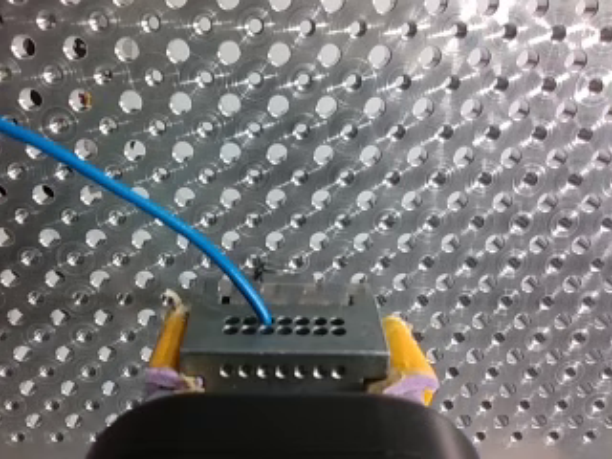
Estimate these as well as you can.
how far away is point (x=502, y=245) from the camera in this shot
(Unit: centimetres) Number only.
27.1
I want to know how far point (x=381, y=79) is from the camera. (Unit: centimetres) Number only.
23.9
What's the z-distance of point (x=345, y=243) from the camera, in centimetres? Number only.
26.4
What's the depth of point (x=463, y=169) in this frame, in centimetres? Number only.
25.5
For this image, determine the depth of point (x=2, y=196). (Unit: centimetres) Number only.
24.7
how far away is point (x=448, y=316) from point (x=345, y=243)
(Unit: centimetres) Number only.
6.4
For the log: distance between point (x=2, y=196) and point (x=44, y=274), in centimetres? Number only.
3.9
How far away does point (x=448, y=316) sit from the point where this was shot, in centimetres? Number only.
28.1
